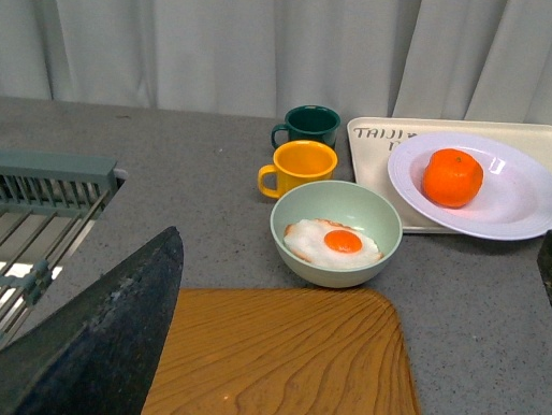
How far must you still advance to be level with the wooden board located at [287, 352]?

approx. 153 millimetres

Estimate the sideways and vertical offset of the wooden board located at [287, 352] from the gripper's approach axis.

35 millimetres to the left and 250 millimetres down

